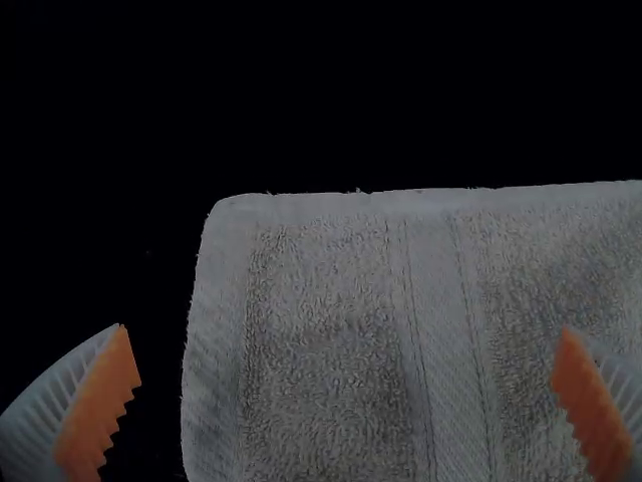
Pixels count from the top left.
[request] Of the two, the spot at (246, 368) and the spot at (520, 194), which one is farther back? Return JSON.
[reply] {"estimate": "spot at (520, 194)"}
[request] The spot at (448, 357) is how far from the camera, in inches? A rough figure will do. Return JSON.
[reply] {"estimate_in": 6}
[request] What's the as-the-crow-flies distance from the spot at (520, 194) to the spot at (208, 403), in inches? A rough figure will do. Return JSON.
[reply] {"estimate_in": 5}
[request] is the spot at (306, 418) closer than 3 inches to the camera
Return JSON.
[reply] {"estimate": false}
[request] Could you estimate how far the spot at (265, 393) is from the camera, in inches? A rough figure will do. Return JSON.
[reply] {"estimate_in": 6}
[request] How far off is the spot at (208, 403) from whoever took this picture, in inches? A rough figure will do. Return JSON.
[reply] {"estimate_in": 6}
